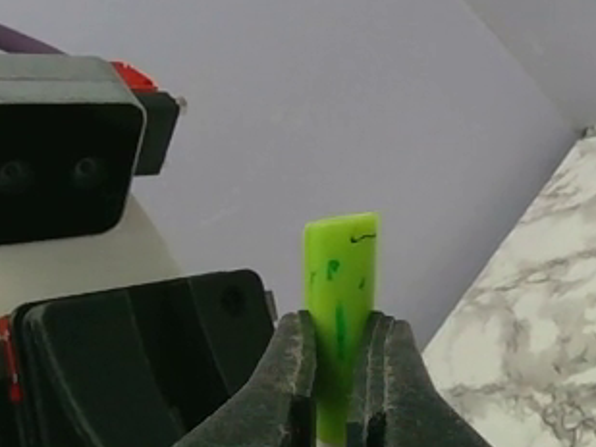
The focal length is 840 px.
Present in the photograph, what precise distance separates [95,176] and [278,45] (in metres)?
0.642

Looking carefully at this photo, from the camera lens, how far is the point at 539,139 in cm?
93.1

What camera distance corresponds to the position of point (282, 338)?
0.431ft

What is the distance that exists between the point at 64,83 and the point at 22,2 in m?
0.601

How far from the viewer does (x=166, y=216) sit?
78.2cm

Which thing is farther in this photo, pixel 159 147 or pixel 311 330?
pixel 159 147

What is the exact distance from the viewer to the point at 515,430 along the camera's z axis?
60.9 centimetres

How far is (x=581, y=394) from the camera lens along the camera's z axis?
579 mm

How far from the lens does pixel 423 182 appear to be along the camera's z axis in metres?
0.876

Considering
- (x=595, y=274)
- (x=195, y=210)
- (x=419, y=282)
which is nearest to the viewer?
(x=595, y=274)

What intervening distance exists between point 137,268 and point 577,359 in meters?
0.474

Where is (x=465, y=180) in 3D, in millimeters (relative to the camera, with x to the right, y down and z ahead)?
(183, -47, 894)

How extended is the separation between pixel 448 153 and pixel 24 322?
74.0 cm

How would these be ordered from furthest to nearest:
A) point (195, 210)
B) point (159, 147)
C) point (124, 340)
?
point (195, 210)
point (159, 147)
point (124, 340)

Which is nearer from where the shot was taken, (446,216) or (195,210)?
(195,210)

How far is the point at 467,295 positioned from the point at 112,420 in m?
0.685

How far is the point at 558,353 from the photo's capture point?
2.083ft

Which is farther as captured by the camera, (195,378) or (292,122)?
(292,122)

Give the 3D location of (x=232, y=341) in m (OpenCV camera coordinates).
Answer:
(-0.015, 0.029, 0.205)

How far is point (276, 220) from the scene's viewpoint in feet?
2.683

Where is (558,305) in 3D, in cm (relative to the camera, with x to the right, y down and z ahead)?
(21.9, 6.9, 68.3)

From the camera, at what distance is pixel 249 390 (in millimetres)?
108

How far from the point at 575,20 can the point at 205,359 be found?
0.717 m
